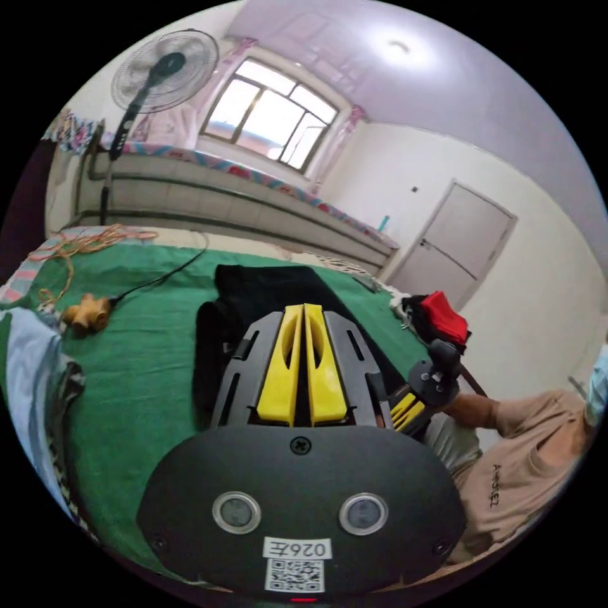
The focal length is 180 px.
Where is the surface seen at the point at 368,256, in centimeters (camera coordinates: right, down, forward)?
(88.7, -74.8, 236.6)

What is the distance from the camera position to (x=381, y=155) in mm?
2504

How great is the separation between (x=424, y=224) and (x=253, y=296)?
113.74 inches

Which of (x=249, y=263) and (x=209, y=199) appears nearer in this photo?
(x=249, y=263)

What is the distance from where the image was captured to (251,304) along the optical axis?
37.6cm

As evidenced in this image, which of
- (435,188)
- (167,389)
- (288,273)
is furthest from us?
(435,188)

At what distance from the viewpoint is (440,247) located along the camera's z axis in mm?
2036

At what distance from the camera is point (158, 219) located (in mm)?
850

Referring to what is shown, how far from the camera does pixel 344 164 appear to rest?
123.20 inches

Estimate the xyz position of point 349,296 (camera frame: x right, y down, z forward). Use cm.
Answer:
(19.7, -5.7, 79.9)

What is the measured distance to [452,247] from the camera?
6.247ft

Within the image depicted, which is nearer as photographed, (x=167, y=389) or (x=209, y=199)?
(x=167, y=389)

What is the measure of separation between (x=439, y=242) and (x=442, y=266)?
0.349 m

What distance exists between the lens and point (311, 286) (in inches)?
20.15

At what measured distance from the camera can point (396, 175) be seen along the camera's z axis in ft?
7.821

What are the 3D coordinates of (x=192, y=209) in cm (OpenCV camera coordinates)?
(-76.1, -66.6, 94.7)

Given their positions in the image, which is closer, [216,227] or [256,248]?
[256,248]

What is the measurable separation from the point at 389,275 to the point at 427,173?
1.894 m

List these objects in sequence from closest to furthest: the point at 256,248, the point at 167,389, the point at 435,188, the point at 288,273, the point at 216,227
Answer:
the point at 167,389, the point at 288,273, the point at 256,248, the point at 216,227, the point at 435,188

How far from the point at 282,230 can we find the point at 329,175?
2936 mm

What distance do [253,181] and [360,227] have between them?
1.289 metres

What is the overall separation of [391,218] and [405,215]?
23.9cm

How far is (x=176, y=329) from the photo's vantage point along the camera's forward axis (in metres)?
0.297
